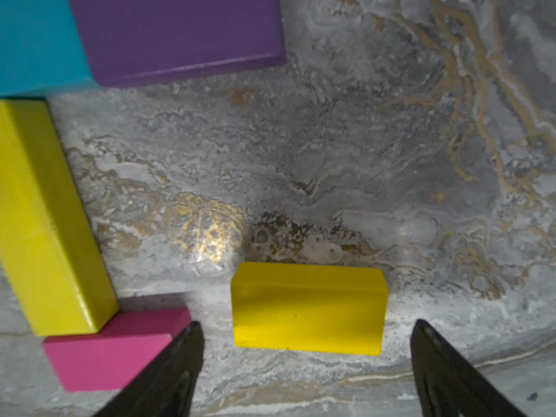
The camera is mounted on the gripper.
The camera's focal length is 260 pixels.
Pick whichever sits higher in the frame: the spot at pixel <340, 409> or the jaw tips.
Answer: The jaw tips.
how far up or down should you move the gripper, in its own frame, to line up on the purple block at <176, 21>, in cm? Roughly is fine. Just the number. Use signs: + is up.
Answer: 10
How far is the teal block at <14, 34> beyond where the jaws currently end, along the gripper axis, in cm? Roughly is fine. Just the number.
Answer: 3
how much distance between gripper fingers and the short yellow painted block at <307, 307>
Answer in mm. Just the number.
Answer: 10
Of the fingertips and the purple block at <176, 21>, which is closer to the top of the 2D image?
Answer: The purple block at <176, 21>.
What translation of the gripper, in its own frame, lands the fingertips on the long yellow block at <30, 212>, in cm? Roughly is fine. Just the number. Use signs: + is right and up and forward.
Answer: -11, 4, 2
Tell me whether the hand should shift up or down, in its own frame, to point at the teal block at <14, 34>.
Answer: up
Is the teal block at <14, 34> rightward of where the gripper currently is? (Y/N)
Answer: N.
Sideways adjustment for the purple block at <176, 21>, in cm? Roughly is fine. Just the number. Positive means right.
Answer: -4
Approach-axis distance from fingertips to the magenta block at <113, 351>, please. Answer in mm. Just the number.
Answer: 7
